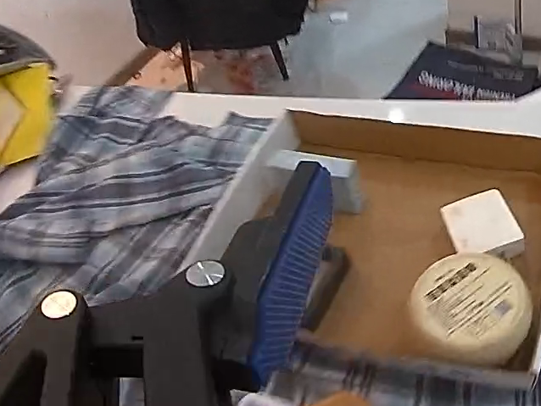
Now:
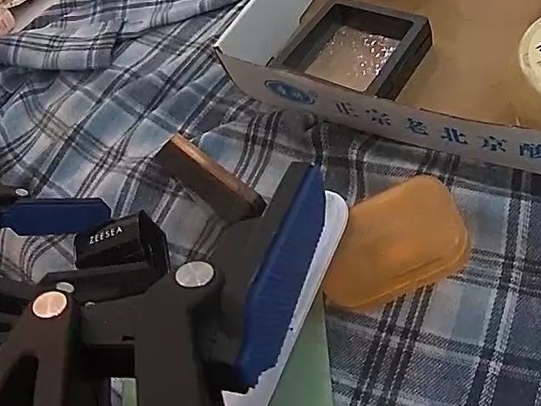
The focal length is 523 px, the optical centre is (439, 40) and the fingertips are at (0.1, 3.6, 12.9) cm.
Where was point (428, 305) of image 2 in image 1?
out of view
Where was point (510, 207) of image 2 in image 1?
[415, 403]
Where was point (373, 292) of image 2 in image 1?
out of view
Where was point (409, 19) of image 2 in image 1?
[331, 249]
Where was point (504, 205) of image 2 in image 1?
[410, 402]
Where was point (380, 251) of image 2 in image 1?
out of view
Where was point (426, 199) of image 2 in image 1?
out of view
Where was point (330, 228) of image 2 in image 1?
out of view
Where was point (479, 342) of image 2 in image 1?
out of view
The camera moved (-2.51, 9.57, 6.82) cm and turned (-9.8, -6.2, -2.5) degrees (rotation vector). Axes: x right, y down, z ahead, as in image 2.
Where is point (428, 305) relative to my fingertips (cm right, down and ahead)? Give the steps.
Match in image 1: out of view, so can't triangulate
Estimated depth: about 19.5 cm
Right of the camera: about -0.4 cm
Down from the camera: about 10.9 cm
Offset = (right, down, depth) - fingertips = (-0.4, 10.9, 19.5) - (0.1, 3.6, 12.9) = (-0.5, 7.3, 6.6) cm
Between the fingers? no
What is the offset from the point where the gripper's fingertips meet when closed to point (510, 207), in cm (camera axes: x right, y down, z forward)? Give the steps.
Match in image 1: (415, 403)
Lens distortion: too large to triangulate
Estimated depth: about 21.4 cm
Right of the camera: about 3.1 cm
Down from the camera: about 7.2 cm
Offset = (right, down, depth) - fingertips = (3.1, 7.2, 21.4) - (0.1, 3.6, 12.9) = (3.0, 3.6, 8.5) cm
Between the fingers? no
